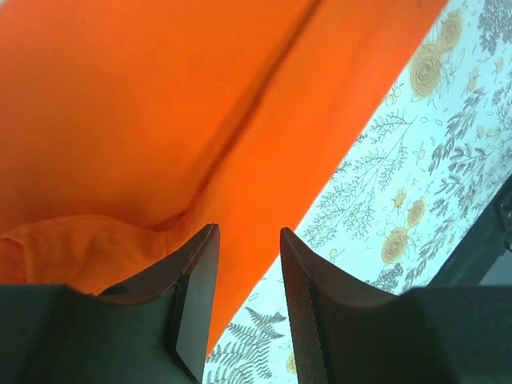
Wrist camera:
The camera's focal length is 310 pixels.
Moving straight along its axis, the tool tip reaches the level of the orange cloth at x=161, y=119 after 0.06 m.
